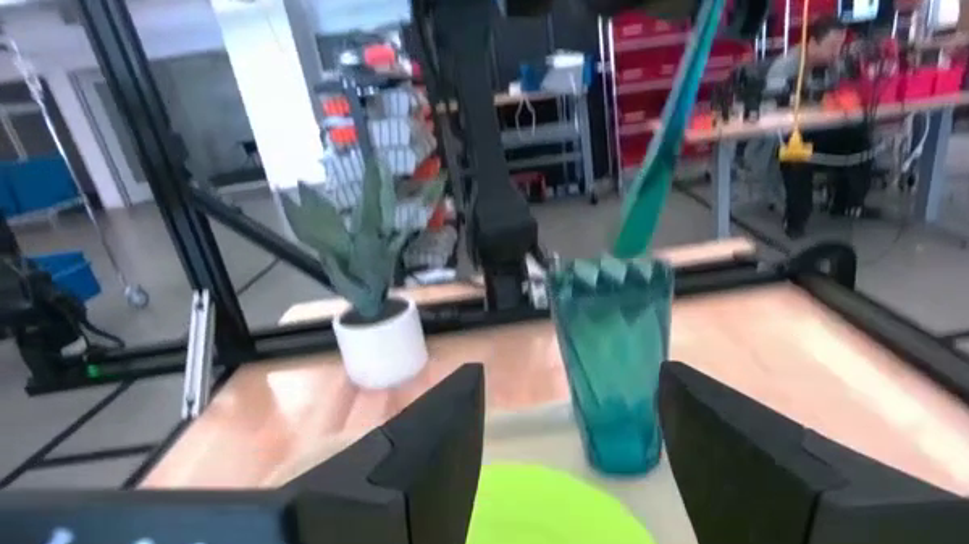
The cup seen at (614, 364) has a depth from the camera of 14.2 inches.
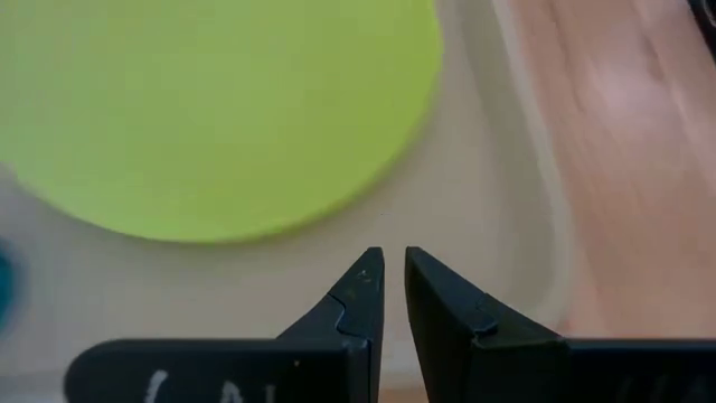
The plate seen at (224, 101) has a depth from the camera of 8.2 inches.
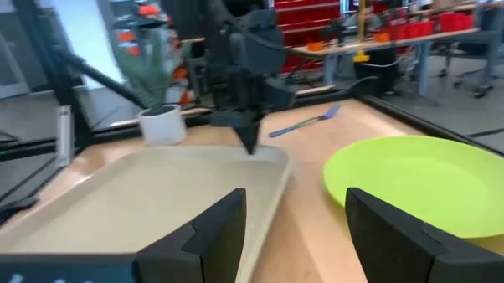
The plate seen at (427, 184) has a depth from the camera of 14.6 inches.
